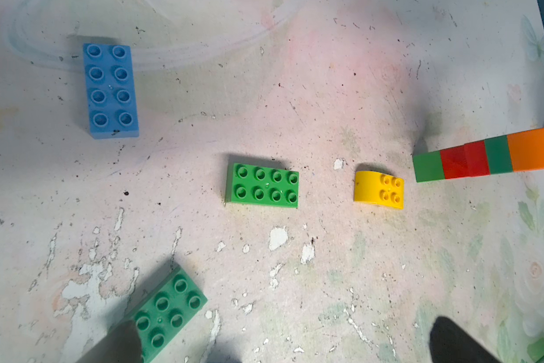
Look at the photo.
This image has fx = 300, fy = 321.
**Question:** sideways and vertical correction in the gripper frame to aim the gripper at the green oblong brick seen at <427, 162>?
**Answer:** Right: 6.6 in / down: 3.1 in.

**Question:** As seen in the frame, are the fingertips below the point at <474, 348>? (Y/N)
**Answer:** N.

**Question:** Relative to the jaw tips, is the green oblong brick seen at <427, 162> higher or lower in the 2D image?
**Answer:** Higher.

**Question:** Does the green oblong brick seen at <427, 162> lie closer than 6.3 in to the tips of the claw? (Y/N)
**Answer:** N.

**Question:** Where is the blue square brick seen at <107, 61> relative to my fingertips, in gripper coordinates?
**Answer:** Left: 5.2 in / up: 1.8 in / forward: 6.4 in.

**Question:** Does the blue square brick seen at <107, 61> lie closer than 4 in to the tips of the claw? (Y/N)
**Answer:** N.

